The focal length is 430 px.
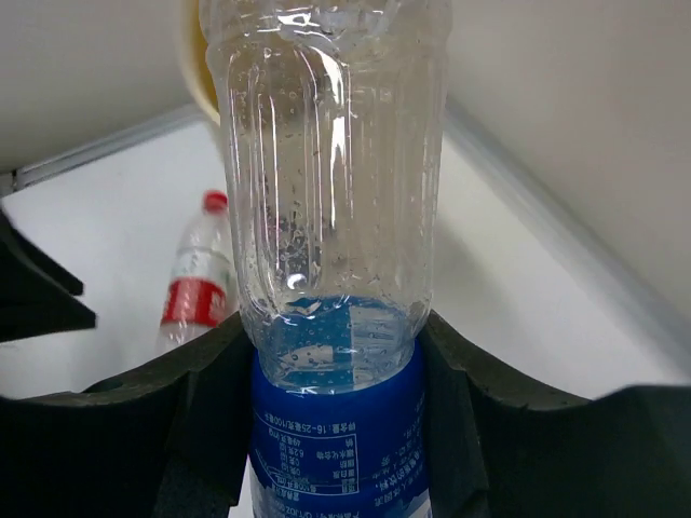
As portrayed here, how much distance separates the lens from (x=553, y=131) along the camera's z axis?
50.4 cm

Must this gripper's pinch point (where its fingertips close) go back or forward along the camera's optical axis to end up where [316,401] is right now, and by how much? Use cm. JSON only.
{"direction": "back", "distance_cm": 5.0}

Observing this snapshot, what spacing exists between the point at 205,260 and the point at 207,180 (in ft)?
0.636

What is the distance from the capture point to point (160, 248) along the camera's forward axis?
0.561 meters

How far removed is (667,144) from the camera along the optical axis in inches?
15.04

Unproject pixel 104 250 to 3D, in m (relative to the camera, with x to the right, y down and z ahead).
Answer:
(-0.336, -0.007, 0.563)

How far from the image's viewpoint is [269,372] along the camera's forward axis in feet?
0.352

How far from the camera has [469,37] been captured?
0.572m

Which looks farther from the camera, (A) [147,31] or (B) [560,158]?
(A) [147,31]

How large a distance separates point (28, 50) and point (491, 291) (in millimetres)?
710

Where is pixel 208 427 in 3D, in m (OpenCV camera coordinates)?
(-0.031, 0.037, 0.090)

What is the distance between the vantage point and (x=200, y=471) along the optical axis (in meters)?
0.085

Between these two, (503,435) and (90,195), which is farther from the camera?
(90,195)

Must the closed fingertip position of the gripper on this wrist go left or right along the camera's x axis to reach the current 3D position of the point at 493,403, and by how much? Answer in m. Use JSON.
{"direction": "right", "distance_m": 0.026}

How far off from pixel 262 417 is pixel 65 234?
24.09 inches

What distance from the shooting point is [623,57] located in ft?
1.271

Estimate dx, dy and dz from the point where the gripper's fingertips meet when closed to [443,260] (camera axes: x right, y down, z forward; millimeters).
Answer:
(116, -13, 384)

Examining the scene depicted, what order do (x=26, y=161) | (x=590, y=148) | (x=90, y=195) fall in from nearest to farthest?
(x=590, y=148) → (x=90, y=195) → (x=26, y=161)

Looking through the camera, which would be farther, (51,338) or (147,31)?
(147,31)

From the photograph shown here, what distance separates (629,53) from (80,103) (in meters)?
0.750

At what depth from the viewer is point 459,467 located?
8.0 cm

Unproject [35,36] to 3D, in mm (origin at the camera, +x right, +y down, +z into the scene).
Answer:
(-443, -305, 581)

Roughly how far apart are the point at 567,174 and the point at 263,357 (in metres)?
0.505

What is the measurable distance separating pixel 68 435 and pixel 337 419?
0.199ft

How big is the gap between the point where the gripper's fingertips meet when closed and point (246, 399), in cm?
4.5

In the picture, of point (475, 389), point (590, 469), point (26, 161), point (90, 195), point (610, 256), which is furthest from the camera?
point (26, 161)

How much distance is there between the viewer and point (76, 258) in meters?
0.559
